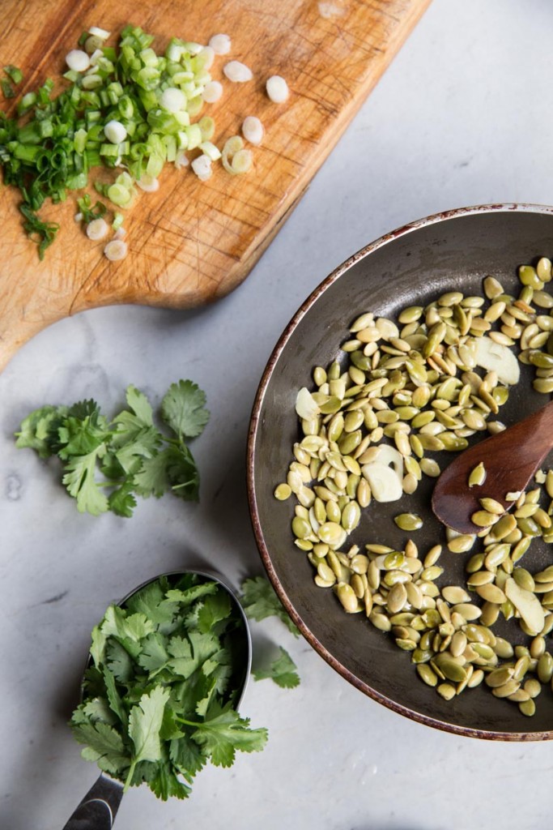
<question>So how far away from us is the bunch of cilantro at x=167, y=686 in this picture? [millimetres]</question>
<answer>535 millimetres</answer>
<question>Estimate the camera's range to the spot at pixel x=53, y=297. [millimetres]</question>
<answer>554 millimetres</answer>
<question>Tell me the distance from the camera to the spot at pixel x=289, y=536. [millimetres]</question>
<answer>555 millimetres</answer>
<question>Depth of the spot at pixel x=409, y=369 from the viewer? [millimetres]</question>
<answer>560 millimetres</answer>
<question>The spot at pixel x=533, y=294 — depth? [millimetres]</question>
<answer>573 millimetres</answer>
